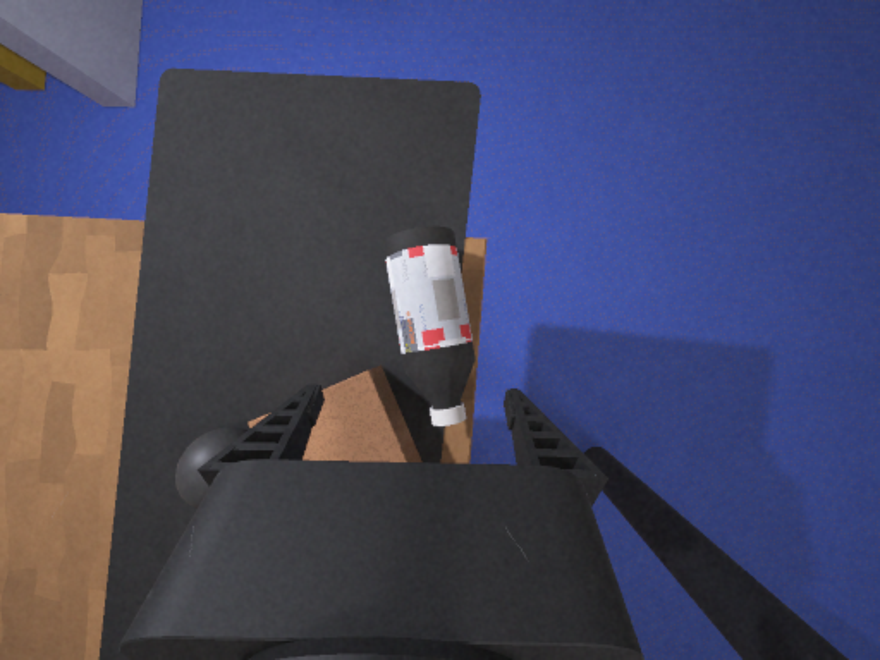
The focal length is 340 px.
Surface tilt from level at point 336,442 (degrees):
0
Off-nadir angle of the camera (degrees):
5
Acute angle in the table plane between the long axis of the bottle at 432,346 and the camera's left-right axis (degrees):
80
